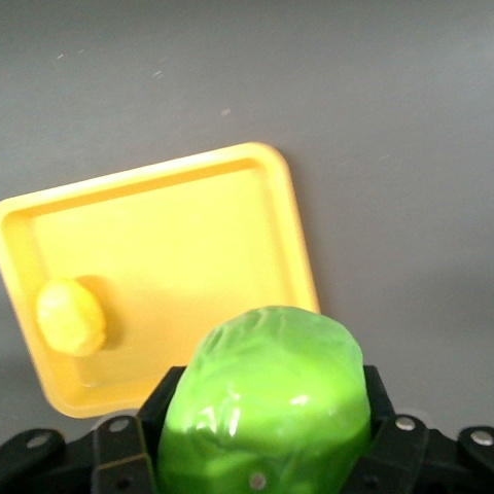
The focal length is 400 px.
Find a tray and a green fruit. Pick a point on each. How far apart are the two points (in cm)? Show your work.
Tray: at (155, 237), depth ≈ 43.3 cm
Green fruit: at (265, 395), depth ≈ 11.3 cm
Gap in the image plane ≈ 15.0 cm
Depth gap = 43.3 - 11.3 = 32.0 cm
Straight-line distance = √(gap in the image plane² + depth gap²) = √(15.0² + 32.0²) = 35.3 cm
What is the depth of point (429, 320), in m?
0.44
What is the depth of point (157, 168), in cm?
40.4
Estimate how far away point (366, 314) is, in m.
0.44
